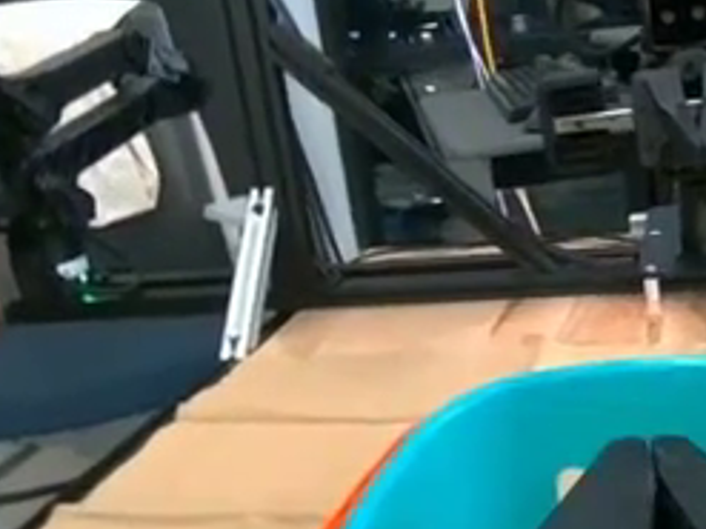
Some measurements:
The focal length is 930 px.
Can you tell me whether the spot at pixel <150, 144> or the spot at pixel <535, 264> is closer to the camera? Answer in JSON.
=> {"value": "spot at pixel <535, 264>"}
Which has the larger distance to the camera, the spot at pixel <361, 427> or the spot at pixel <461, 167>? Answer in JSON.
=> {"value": "spot at pixel <461, 167>"}
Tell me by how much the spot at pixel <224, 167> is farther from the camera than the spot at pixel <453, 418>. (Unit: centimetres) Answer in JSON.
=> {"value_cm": 173.8}
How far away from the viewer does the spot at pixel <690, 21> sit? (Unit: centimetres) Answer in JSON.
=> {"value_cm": 54.5}
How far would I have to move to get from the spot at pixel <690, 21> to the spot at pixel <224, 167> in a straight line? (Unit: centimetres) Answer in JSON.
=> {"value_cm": 162.3}
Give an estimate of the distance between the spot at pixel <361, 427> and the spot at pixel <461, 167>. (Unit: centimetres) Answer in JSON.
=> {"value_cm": 65.4}
